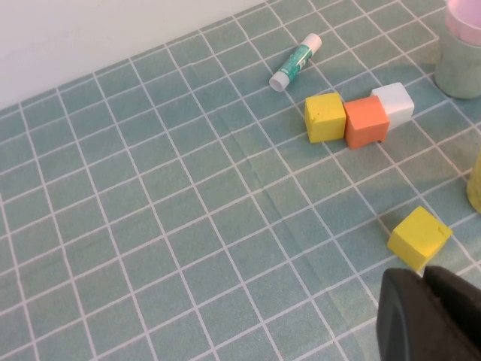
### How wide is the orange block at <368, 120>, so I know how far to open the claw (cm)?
3.9

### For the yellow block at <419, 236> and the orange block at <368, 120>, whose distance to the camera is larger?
orange block

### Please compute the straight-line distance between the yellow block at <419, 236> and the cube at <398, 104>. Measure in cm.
14.5

